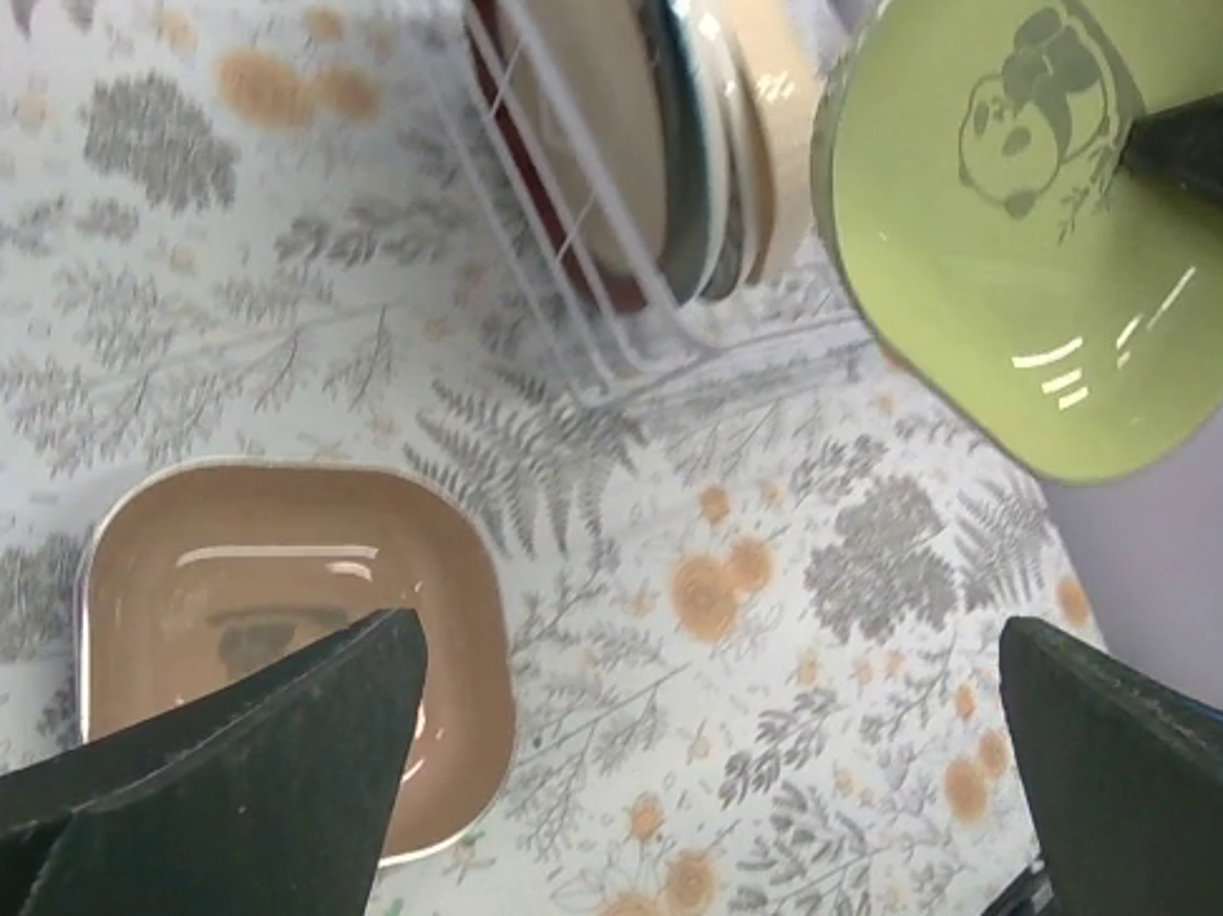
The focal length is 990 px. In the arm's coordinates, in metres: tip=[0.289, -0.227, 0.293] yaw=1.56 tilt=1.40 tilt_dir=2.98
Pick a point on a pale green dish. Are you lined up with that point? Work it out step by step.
Pale green dish: at (1080, 305)
Where the gripper would land if it went straight down: (196, 843)
Error right in the picture ≈ 0.112 m
Error up in the picture ≈ 0.113 m
Picture right, in the arm's axes = (cos(yaw), sin(yaw)) = (cos(1.56), sin(1.56)) = (0.011, 1.000)
Picture up, in the arm's axes = (-sin(yaw), cos(yaw)) = (-1.000, 0.011)
Move = error right · picture right + error up · picture up = 0.112 · (0.011, 1.000) + 0.113 · (-1.000, 0.011) = (-0.112, 0.113) m
Target = tip + move = (0.289, -0.227) + (-0.112, 0.113) = (0.177, -0.114) m
Length of the move = √((-0.112)² + 0.113²) = 0.159 m
Lined up (within 0.02 m)? 0.159 ≥ 0.02, so no
